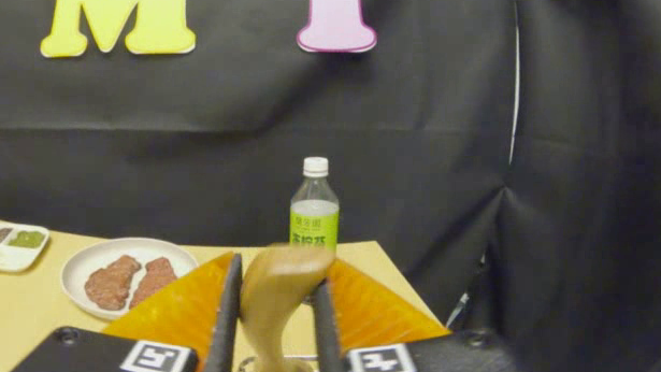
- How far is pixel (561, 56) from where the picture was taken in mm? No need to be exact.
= 601
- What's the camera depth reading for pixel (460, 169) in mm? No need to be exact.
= 780
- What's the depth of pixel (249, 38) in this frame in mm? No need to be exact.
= 617
